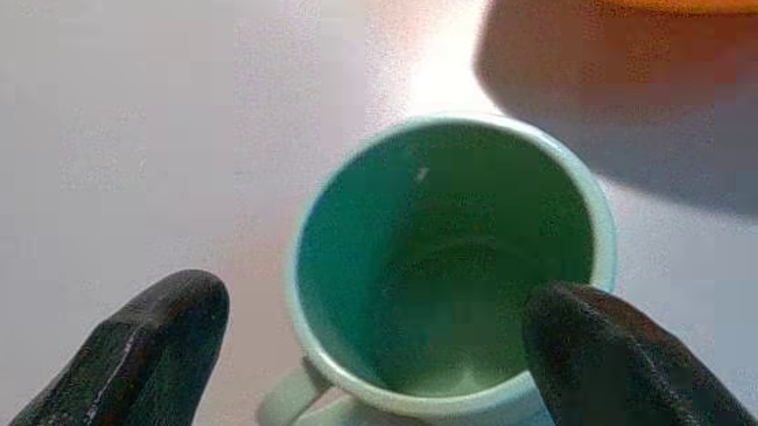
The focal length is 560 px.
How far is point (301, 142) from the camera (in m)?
0.281
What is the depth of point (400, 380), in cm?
20.6
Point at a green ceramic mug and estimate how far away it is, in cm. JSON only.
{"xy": [425, 245], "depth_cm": 20.8}
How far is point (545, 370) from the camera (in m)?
0.095
